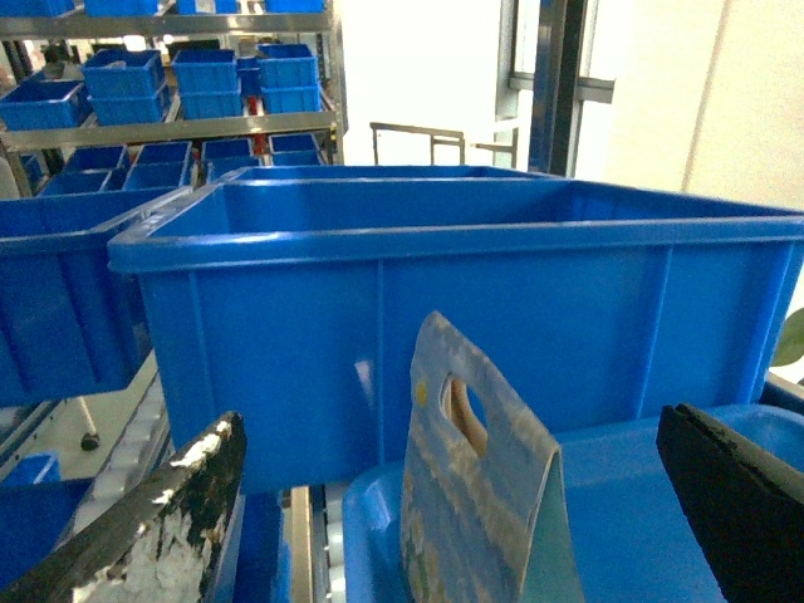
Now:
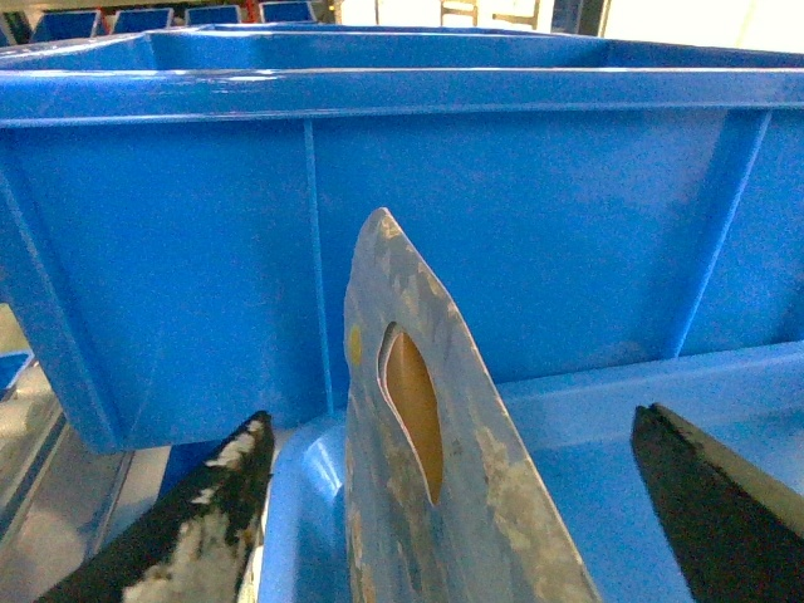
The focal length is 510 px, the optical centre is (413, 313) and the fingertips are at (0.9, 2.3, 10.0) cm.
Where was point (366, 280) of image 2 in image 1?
[428, 353]
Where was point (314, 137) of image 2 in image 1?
[383, 271]
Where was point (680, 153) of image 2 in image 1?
[620, 273]
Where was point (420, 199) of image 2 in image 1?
[450, 309]
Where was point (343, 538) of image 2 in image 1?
[398, 552]
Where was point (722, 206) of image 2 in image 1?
[653, 308]
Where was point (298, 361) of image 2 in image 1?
[358, 428]
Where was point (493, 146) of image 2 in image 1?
[499, 273]
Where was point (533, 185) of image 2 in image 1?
[526, 297]
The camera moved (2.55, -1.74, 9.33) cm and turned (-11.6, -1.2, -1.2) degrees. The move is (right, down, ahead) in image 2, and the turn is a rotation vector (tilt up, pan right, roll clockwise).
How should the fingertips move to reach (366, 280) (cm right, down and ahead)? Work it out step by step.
Same point in image 1: (428, 353)
Lens distortion: small
Corrected for the turn = (428, 353) rotated by (11.6, 1.2, 1.2) degrees = (439, 250)
Shift in x = 439 − 366 = 73 px
Pixels from centre = 439 − 413 = 26 px
Depth = (focal length × move right − pixels from centre × move ahead) ÷ shift = (510 × 2.55 − 26 × 9.33) ÷ 73 = (1300.5 − 242.58) ÷ 73 = 1057.92 ÷ 73 = 14.5 cm
Right of the camera = (x − centre x) × depth ÷ focal length = (366 − 413) × 14.5 ÷ 510 = -1.3 cm
Down from the camera = (y − centre y) × depth ÷ focal length = (280 − 313) × 14.5 ÷ 510 = -0.9 cm
From the fingertips = (right, down, depth) − fingertips = (-1.3, -0.9, 14.5) − (0.9, 2.3, 10.0) = (-2.2, -3.2, 4.5) cm
Is that point where the fingertips would close? no
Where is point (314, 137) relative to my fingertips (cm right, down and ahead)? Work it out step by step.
Same point in image 1: (383, 271)
Lens distortion: small
Corrected for the turn = (383, 271) rotated by (11.6, 1.2, 1.2) degrees = (395, 163)
Shift in x = 395 − 314 = 81 px
Pixels from centre = 395 − 413 = -18 px
Depth = (focal length × move right − pixels from centre × move ahead) ÷ shift = (510 × 2.55 − (-18) × 9.33) ÷ 81 = (1300.5 − (-167.94)) ÷ 81 = 1468.44 ÷ 81 = 18.1 cm
Right of the camera = (x − centre x) × depth ÷ focal length = (314 − 413) × 18.1 ÷ 510 = -3.5 cm
Down from the camera = (y − centre y) × depth ÷ focal length = (137 − 313) × 18.1 ÷ 510 = -6.2 cm
From the fingertips = (right, down, depth) − fingertips = (-3.5, -6.2, 18.1) − (0.9, 2.3, 10.0) = (-4.4, -8.5, 8.1) cm
Is that point where the fingertips would close? no
